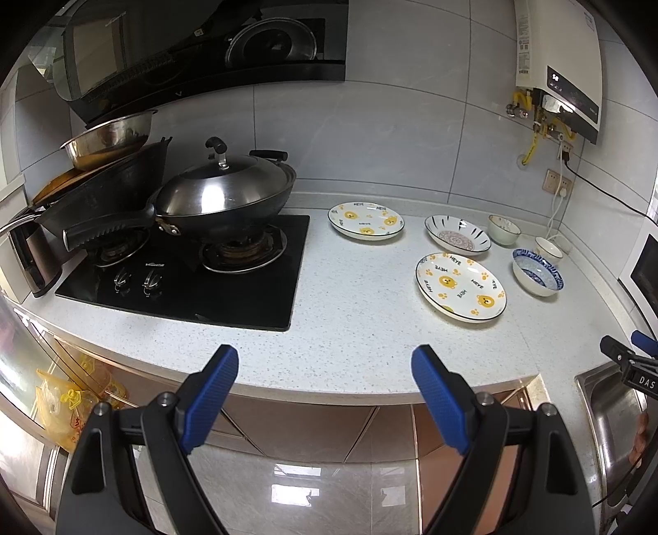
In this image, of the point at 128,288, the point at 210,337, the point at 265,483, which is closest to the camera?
the point at 210,337

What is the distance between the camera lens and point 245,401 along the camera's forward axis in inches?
14.80

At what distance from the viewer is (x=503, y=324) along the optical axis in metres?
0.390

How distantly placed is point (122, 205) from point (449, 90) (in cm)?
85.7

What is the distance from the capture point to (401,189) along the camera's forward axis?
0.694m

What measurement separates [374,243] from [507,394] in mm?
446

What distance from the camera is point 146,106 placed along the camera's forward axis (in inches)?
18.17

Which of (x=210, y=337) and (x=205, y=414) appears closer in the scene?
(x=205, y=414)

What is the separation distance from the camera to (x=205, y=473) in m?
0.730

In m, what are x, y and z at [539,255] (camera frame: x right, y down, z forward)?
(0.635, -0.066, 0.550)

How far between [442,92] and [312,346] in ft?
2.315

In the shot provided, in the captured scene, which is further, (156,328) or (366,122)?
(366,122)

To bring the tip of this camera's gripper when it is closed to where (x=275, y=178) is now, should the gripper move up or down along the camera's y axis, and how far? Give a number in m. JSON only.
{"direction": "up", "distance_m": 0.219}

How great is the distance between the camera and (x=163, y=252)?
53.3 cm

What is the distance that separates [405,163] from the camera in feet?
2.108

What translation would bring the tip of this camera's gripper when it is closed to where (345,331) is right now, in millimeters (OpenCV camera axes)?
(30, 49, 255)

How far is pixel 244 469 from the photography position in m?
0.773

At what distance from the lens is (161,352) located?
1.077 ft

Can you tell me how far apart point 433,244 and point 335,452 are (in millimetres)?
664

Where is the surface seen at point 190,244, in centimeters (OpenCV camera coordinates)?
(-33.9, -8.3, 55.9)

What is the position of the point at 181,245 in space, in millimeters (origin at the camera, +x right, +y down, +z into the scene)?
(-364, -81, 558)

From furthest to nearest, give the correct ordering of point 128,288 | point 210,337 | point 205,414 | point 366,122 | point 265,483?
1. point 265,483
2. point 366,122
3. point 128,288
4. point 210,337
5. point 205,414

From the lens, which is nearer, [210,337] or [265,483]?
[210,337]

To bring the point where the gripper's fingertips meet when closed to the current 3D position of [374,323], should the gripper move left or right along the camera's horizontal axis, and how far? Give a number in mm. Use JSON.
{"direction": "right", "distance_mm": 77}

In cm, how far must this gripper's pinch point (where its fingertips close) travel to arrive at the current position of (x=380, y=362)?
24.0

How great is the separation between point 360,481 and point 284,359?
2.768 ft

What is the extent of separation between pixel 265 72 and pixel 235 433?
0.923 metres
